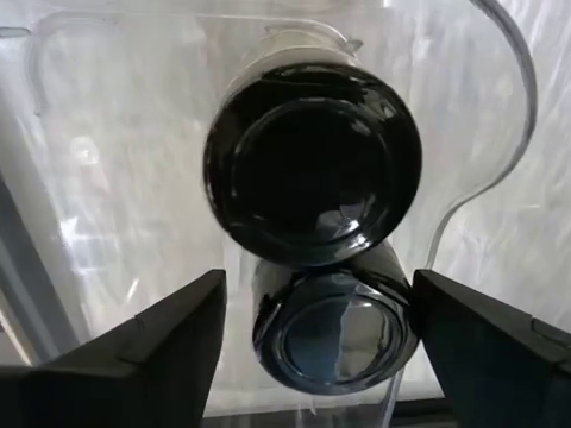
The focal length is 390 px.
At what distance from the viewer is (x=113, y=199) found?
0.640 feet

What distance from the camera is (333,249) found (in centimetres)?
8.5

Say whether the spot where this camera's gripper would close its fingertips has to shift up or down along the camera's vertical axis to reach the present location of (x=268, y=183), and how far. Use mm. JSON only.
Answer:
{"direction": "up", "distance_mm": 26}

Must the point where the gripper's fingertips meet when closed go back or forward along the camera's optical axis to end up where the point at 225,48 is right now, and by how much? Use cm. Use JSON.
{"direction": "forward", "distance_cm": 5.6}

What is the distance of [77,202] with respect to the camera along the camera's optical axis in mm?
195

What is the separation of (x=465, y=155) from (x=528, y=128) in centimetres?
3.2

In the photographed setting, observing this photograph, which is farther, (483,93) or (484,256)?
(484,256)

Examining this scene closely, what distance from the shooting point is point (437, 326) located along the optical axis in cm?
9.2

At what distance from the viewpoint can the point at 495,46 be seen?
0.559ft

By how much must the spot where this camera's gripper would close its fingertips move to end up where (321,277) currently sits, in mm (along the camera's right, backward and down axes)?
(-2, 17, -5)

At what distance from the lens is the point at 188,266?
21.7 centimetres

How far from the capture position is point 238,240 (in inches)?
3.31

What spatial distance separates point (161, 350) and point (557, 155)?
0.214m

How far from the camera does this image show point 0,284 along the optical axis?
20.4 cm

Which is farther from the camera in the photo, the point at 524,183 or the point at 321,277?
the point at 524,183

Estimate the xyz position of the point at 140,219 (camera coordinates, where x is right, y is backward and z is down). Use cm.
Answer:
(-7.6, -20.1, 0.3)

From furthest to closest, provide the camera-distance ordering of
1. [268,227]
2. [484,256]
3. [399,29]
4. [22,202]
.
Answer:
[484,256], [22,202], [399,29], [268,227]

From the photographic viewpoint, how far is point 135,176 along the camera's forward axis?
0.624ft

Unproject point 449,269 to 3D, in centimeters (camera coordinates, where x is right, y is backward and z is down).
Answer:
(9.7, -22.8, 3.3)

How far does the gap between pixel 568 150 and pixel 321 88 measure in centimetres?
18.5

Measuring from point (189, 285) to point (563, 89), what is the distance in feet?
0.633

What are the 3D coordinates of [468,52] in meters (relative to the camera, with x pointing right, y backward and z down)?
(0.081, -0.171, -0.072)

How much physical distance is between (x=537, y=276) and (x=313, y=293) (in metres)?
0.205

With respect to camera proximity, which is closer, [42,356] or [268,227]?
[268,227]

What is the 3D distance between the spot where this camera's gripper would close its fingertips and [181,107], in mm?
112

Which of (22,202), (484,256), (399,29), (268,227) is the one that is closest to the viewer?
(268,227)

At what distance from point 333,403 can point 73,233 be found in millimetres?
213
